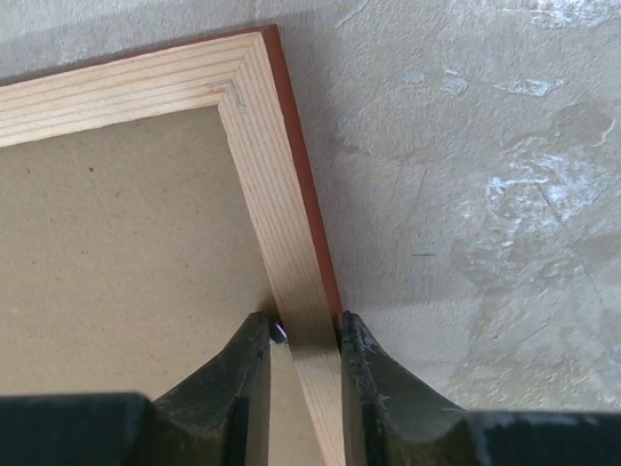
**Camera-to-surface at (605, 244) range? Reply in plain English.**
Close to 5.4 in.

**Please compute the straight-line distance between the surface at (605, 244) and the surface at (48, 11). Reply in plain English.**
6.3 in or so.

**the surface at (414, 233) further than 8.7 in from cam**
Nope.

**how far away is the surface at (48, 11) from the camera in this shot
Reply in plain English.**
About 4.9 in from the camera.

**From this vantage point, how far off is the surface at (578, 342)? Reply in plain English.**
Estimated at 6.0 in.

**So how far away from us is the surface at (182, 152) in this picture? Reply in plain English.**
About 5.2 in.

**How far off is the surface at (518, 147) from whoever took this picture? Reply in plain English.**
5.0 in from the camera.

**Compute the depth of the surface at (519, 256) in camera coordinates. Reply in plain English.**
Its depth is about 5.6 in.

